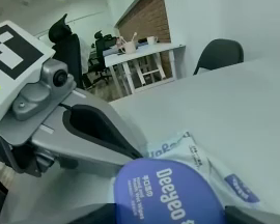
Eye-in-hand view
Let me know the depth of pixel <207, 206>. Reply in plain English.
Pixel <207, 206> sits 81 mm from the camera.
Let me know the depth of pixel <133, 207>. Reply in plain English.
Pixel <133, 207> sits 93 mm from the camera.
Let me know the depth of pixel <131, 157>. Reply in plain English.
Pixel <131, 157> sits 154 mm from the camera.
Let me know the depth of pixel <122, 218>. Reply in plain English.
Pixel <122, 218> sits 88 mm from the camera.
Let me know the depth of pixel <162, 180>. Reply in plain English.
Pixel <162, 180> sits 101 mm from the camera.
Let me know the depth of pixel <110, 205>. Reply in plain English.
Pixel <110, 205> sits 88 mm from the camera.
